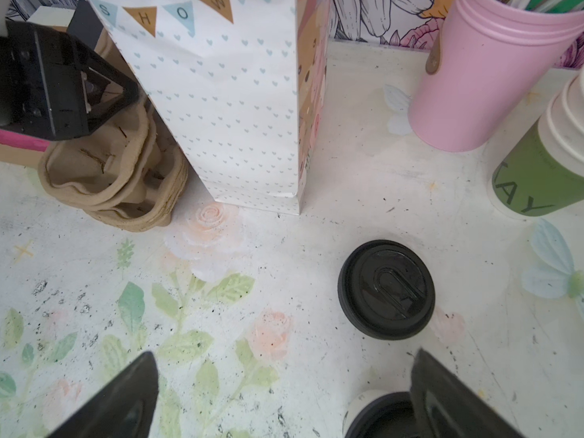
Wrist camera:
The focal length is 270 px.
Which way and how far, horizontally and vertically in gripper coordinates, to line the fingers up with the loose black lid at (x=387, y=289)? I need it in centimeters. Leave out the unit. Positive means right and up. [+9.9, -8.4]
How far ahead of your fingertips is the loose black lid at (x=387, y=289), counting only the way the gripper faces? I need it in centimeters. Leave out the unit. 13.0
